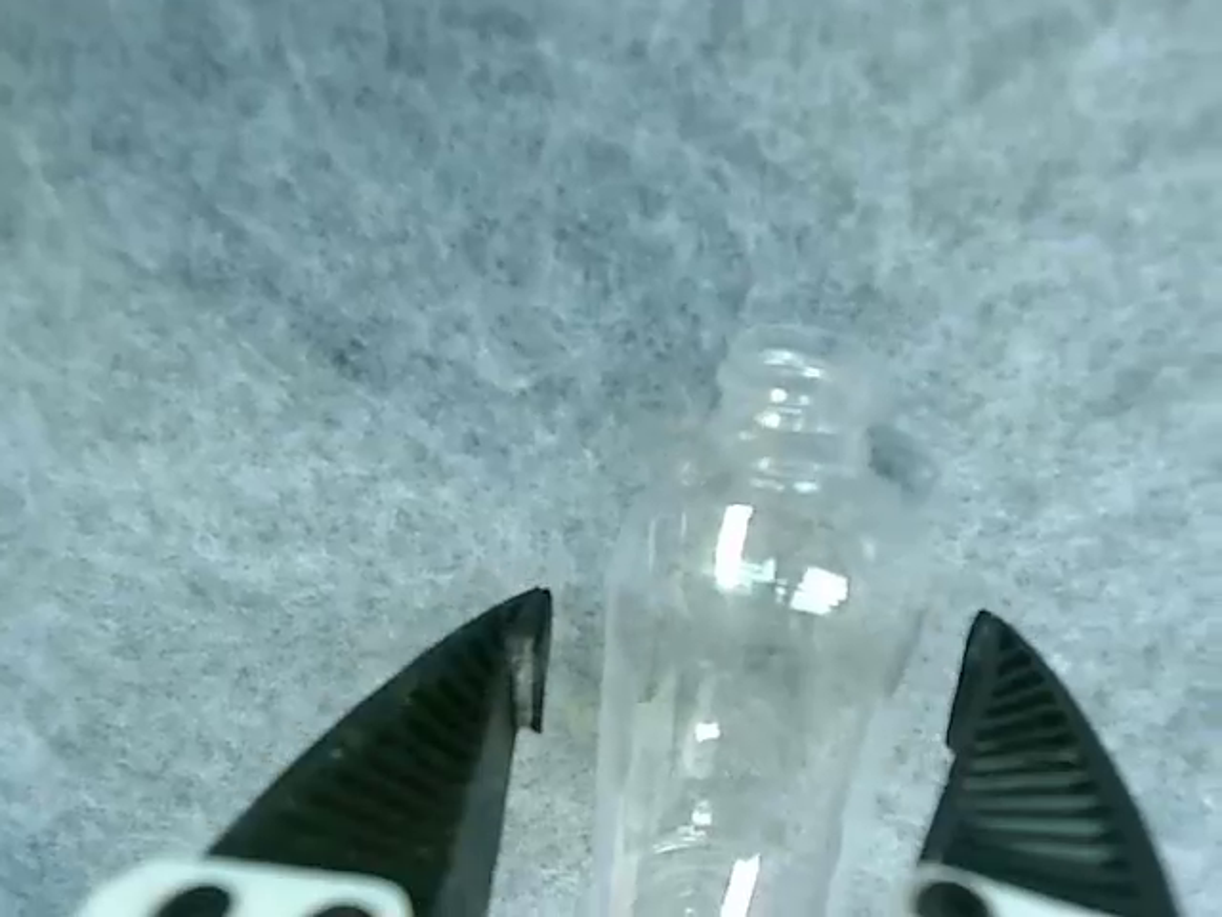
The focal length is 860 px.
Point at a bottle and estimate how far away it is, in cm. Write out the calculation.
Pixel: (766, 610)
Edges: (608, 616), (915, 634)
Apparent size = √((915 − 608)² + (634 − 616)²) = 308 px
True size ≈ 4.9 cm
Depth = focal length × true size / apparent size = 860 × 4.9 / 308 = 13.7 cm
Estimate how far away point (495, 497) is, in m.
0.136
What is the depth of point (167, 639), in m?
0.156
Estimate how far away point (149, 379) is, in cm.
13.2
